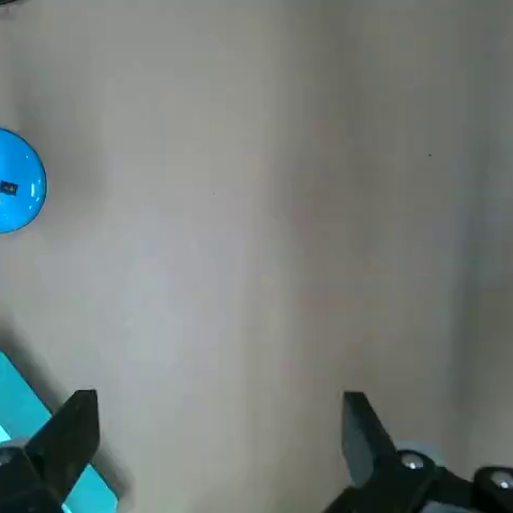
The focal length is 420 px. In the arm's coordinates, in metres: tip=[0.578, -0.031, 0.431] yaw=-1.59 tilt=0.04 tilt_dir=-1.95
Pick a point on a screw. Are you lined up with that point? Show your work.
Screw: pixel (501, 479)
Where the gripper would land: (233, 255)
Gap right in the image ≈ 0.063 m
Gap up in the image ≈ 0.013 m, after correcting for the viewing angle (in raw pixels, the point is below the landing spot)
Image right, in the arm's axes = (cos(yaw), sin(yaw)) = (cos(-1.59), sin(-1.59)) = (-0.019, -1.000)
Image up, in the arm's axes = (-sin(yaw), cos(yaw)) = (1.000, -0.019)
Move = gap right · image right + gap up · image up = 0.063 · (-0.019, -1.000) + 0.013 · (1.000, -0.019) = (0.012, -0.063) m
Target = tip + move = (0.578, -0.031) + (0.012, -0.063) = (0.590, -0.094) m
Distance to move = √(0.012² + (-0.063)²) = 0.064 m
Lined up (within 0.02 m)? 0.064 ≥ 0.02, so no
